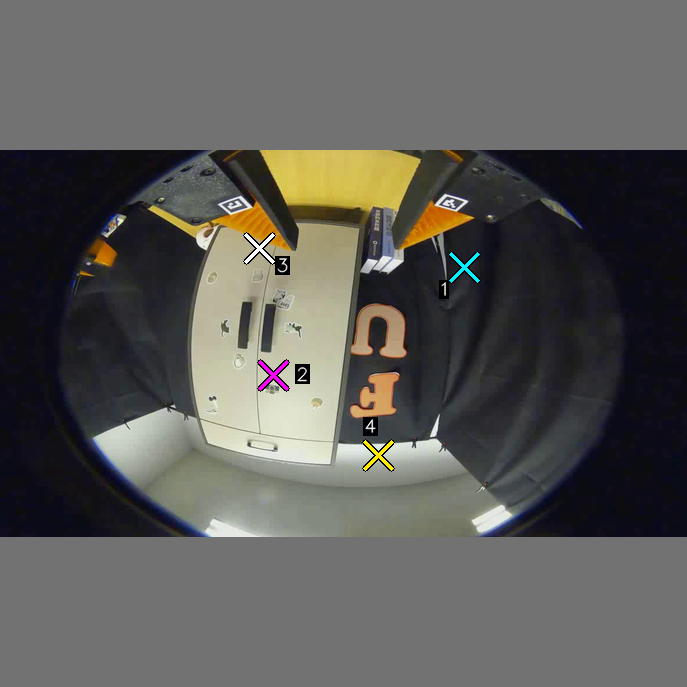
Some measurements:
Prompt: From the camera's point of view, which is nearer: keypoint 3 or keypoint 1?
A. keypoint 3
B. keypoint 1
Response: A

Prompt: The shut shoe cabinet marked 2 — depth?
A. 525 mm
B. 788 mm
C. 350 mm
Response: A

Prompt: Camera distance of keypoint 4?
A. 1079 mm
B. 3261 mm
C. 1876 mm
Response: A

